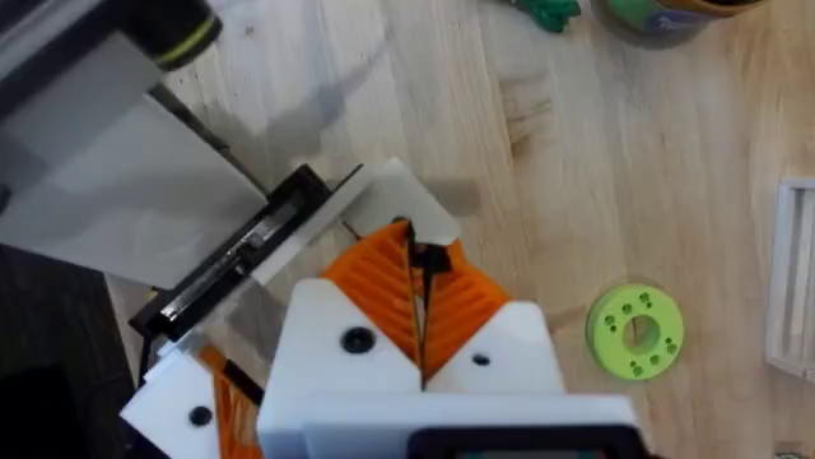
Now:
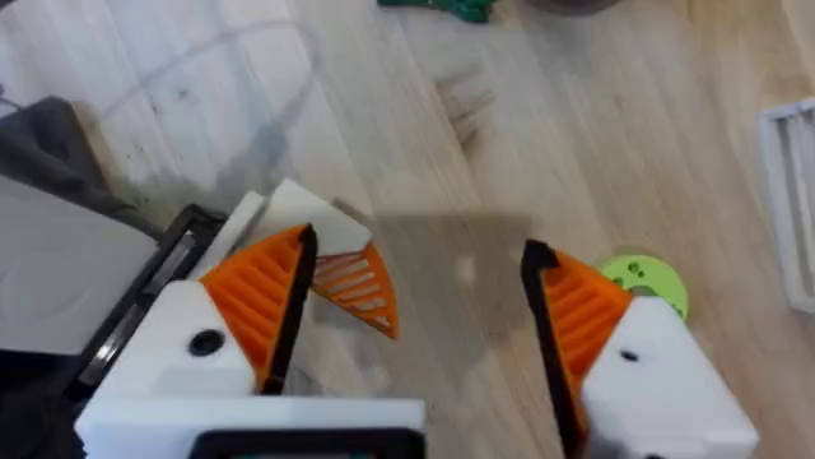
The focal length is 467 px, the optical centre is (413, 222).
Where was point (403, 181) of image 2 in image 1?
[448, 169]
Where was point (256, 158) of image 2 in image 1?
[310, 114]
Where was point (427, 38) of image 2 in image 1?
[502, 36]
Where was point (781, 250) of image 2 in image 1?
[770, 307]
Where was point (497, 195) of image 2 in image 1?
[533, 202]
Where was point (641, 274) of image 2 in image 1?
[649, 305]
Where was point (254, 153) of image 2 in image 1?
[309, 108]
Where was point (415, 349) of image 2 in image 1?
hidden
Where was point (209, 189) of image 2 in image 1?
[258, 135]
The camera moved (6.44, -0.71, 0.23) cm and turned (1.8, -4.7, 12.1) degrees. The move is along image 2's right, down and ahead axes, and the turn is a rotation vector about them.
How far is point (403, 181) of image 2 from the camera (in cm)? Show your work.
Match in image 1: (448, 169)
Lens distortion: small
With the camera's turn undone = (448, 169) rotated by (-1.8, 4.7, -12.1) degrees = (476, 173)
Parallax in x = 476 - 403 = 73 px
Pixels from centre = 476 - 413 = 63 px
Depth = (focal length * move right - pixels from centre * move ahead) / parallax = (467 * 6.44 - 63 * 0.23) / 73 = (3007.48 - 14.49) / 73 = 2992.99 / 73 = 41.0 cm
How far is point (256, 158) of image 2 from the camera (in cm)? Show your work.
Match in image 1: (310, 114)
Lens distortion: small
With the camera's turn undone = (310, 114) rotated by (-1.8, 4.7, -12.1) degrees = (332, 150)
Parallax in x = 332 - 256 = 76 px
Pixels from centre = 332 - 413 = -81 px
Depth = (focal length * move right - pixels from centre * move ahead) / parallax = (467 * 6.44 - (-81) * 0.23) / 76 = (3007.48 - (-18.63)) / 76 = 3026.11 / 76 = 39.8 cm
